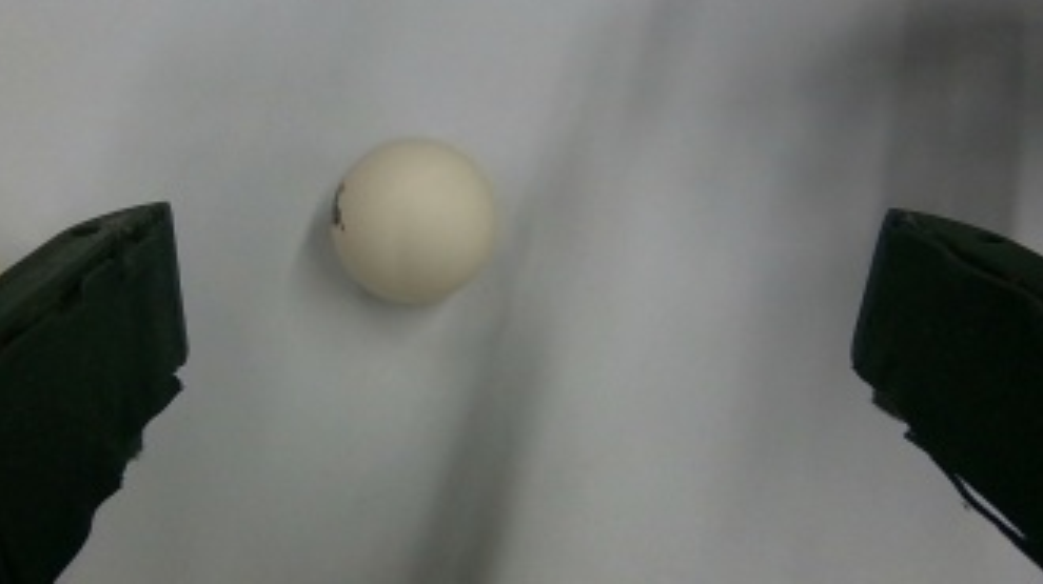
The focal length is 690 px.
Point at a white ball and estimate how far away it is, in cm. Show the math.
Position in the image: (415, 209)
Opposite edges: (333, 220), (494, 220)
Apparent size = 494 - 333 = 161 px
Actual size ≈ 3.7 cm
Depth = focal length × actual size / apparent size = 690 × 3.7 / 161 = 15.9 cm
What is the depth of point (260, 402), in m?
0.171
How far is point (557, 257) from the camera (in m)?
0.188
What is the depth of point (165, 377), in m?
0.085
